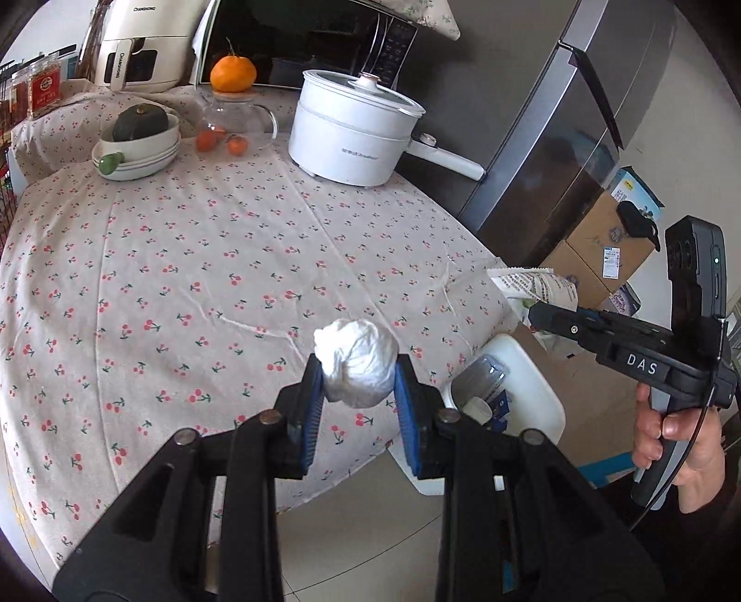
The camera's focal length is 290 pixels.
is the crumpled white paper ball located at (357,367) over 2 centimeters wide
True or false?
True.

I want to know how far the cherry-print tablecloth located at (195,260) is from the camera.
Roughly 28.2 centimeters.

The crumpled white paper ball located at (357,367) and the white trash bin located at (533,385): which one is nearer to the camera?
The crumpled white paper ball.

